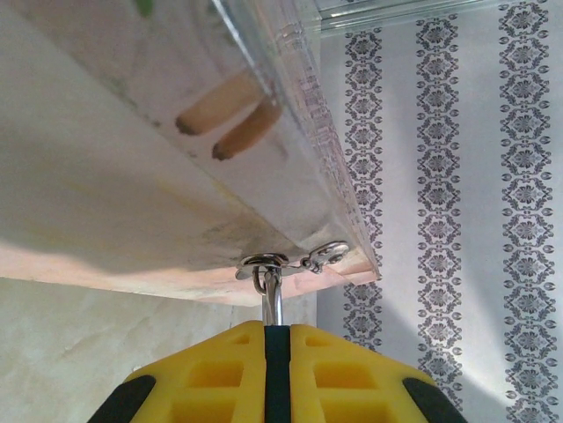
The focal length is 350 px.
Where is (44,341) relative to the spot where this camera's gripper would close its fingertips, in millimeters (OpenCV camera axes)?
(-102, 21, 56)

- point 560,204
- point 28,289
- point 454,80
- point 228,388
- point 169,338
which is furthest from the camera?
point 454,80

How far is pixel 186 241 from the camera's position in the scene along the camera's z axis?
0.085 metres

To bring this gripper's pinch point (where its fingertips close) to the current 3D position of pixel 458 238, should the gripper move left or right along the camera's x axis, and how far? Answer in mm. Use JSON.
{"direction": "right", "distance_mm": 319}

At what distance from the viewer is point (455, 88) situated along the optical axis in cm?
62.0

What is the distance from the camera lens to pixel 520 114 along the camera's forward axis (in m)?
0.581

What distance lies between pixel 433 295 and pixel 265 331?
60.7 centimetres

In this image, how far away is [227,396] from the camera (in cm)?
5.9

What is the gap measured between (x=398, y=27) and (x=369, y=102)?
0.501ft

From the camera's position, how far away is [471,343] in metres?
0.582

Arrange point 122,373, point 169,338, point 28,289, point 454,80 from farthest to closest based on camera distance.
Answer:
point 454,80 > point 169,338 > point 122,373 > point 28,289

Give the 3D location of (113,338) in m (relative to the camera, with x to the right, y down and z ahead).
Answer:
(-0.088, 0.067, 0.186)

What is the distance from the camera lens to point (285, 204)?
0.072 metres

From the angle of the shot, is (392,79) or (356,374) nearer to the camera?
(356,374)

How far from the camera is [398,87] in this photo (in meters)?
0.655

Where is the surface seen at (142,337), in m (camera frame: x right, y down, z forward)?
(-0.080, 0.074, 0.207)

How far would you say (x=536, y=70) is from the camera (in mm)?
577

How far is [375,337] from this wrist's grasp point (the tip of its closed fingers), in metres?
0.606

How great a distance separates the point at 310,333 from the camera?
0.273 ft

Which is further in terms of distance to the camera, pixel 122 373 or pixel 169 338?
pixel 169 338

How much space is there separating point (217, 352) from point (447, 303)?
62.5 cm

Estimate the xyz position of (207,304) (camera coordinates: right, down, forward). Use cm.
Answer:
(-5.4, 7.1, 27.5)

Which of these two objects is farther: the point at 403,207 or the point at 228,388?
the point at 403,207

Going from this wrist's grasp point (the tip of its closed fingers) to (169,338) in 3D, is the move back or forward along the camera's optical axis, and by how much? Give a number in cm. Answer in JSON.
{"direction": "forward", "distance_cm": 13.6}

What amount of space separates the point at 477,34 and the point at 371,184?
322mm

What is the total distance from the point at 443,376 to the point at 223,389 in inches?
26.06
